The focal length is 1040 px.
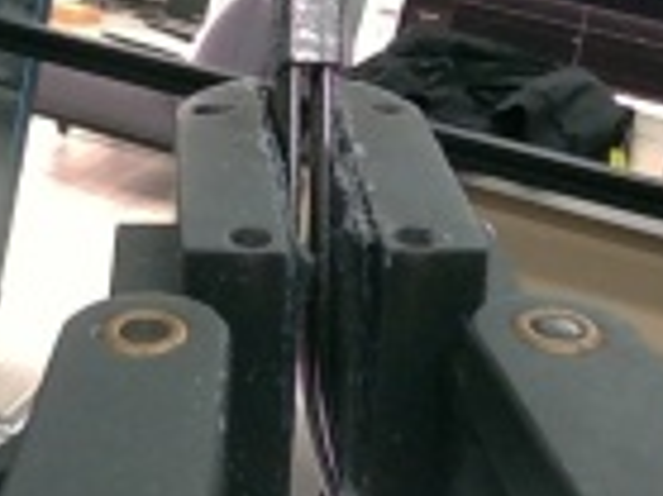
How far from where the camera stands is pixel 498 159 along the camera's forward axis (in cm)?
118.3

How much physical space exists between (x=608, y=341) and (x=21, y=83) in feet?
6.615

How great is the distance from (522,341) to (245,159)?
0.032m

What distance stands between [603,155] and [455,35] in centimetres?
29.5

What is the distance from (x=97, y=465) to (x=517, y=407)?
0.027 m

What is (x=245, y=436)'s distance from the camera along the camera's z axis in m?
0.085

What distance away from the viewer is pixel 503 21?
179.2cm

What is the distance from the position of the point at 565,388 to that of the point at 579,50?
1.823m

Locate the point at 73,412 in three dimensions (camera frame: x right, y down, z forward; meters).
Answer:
(-0.016, 0.010, 0.065)

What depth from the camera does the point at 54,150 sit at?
3.639 meters

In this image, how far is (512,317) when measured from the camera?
0.257ft

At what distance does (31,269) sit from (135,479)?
2631 millimetres

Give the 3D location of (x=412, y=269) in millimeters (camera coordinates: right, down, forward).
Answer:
(6, 1, 78)

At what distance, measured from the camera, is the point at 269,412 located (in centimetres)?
8.5

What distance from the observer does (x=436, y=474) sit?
0.279ft

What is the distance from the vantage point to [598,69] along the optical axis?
182.5cm

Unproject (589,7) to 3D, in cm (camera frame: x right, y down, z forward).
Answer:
(43.4, -41.3, 179.3)

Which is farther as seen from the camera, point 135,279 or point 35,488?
point 135,279

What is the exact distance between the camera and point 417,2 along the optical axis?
5.818 feet
